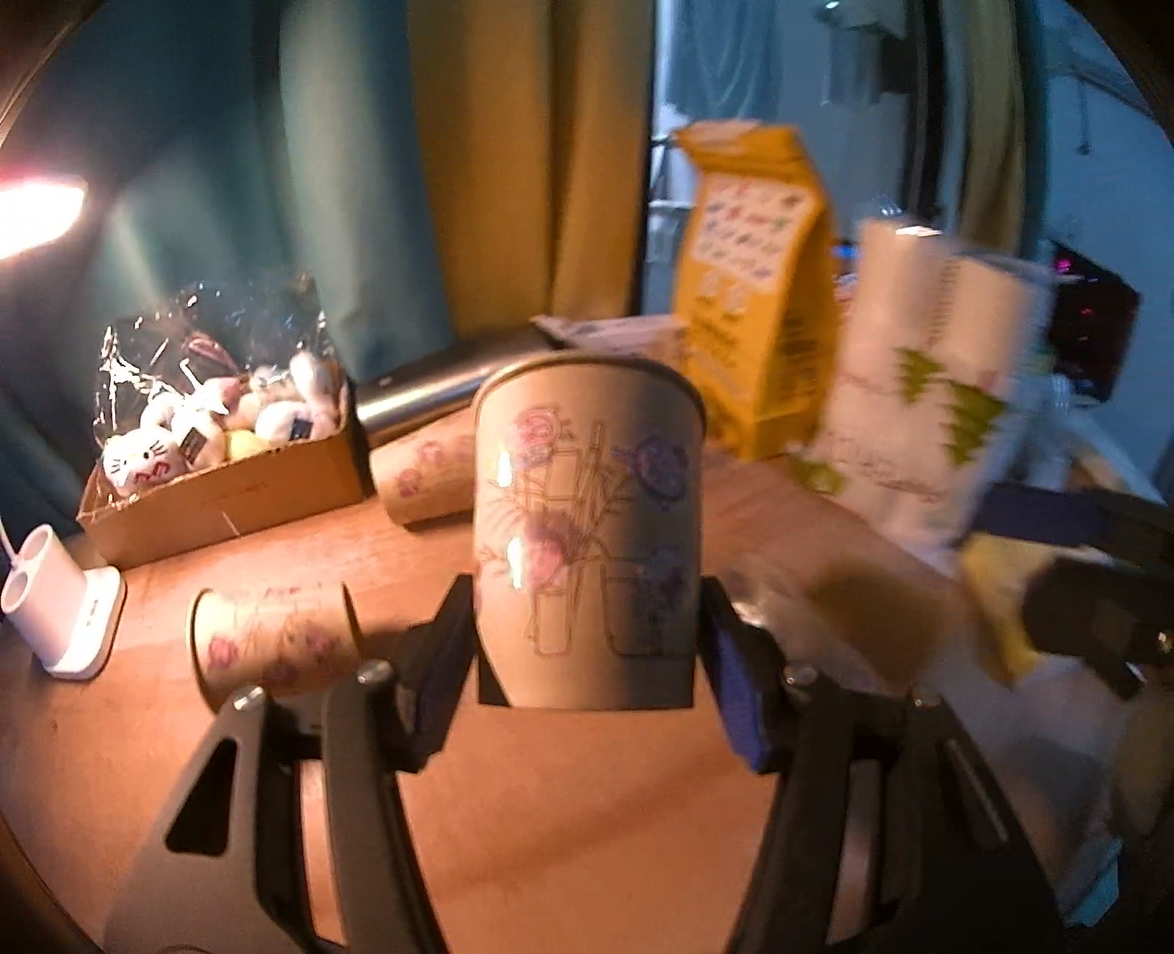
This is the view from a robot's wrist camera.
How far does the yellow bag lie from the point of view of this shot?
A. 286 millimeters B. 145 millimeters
A. 286 millimeters
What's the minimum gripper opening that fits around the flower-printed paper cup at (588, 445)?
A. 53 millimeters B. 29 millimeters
A. 53 millimeters
